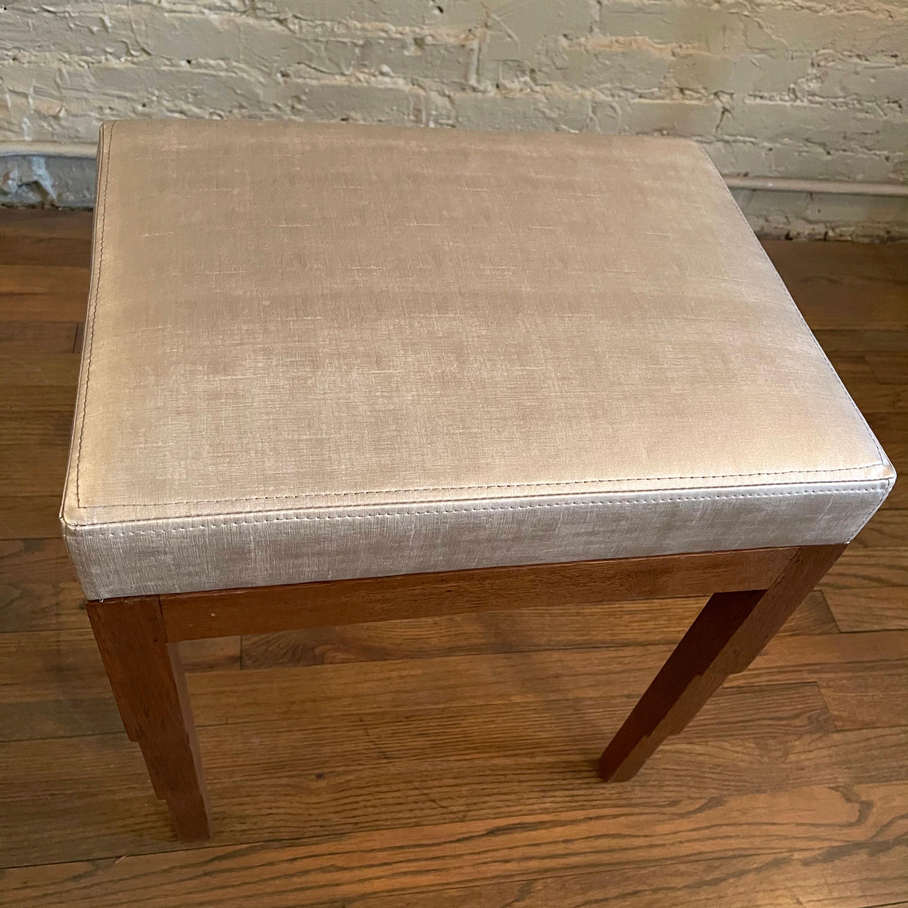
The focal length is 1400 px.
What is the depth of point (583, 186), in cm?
102.0
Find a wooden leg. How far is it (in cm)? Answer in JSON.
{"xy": [153, 705], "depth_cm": 90.0}
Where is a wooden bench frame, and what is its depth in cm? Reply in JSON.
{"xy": [437, 594], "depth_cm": 88.1}
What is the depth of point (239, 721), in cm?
118.3
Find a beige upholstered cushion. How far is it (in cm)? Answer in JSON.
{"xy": [437, 361], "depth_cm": 86.3}
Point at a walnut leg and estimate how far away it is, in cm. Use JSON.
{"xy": [712, 658], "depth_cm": 99.9}
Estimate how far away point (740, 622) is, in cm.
97.3
